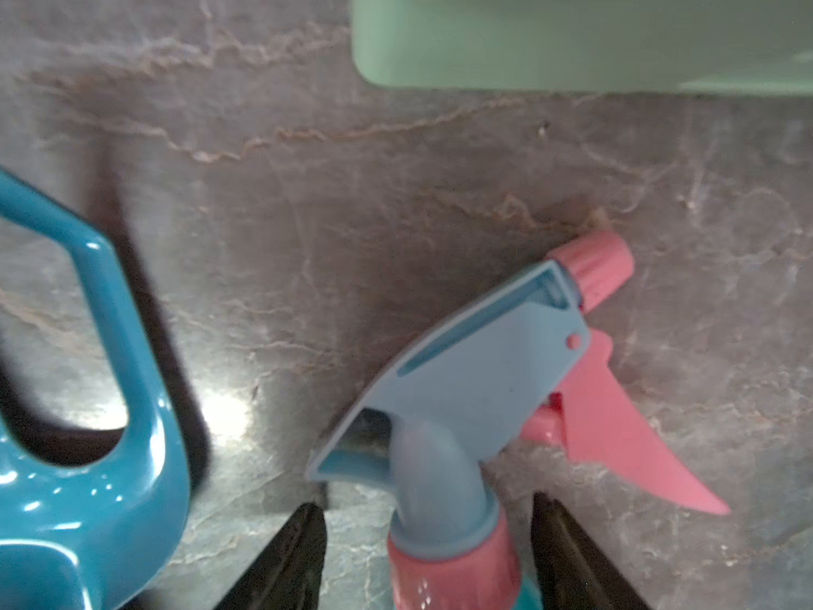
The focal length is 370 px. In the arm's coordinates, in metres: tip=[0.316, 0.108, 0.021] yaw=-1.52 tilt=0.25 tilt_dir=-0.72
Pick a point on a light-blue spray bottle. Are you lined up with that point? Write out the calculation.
Light-blue spray bottle: pixel (474, 380)
Spot straight below the gripper: (426, 524)
Offset right in the picture ~ 0.009 m
Offset up in the picture ~ 0.040 m
Picture right, in the arm's axes = (cos(yaw), sin(yaw)) = (cos(-1.52), sin(-1.52)) = (0.051, -0.999)
Picture up, in the arm's axes = (-sin(yaw), cos(yaw)) = (0.999, 0.051)
Move = offset right * picture right + offset up * picture up = 0.009 * (0.051, -0.999) + 0.040 * (0.999, 0.051) = (0.040, -0.007) m
Target = tip + move = (0.316, 0.108) + (0.040, -0.007) = (0.356, 0.101) m
Distance to move = sqrt(0.040**2 + (-0.007)**2) = 0.041 m
Lined up (within 0.02 m)? 0.041 >= 0.02, so no
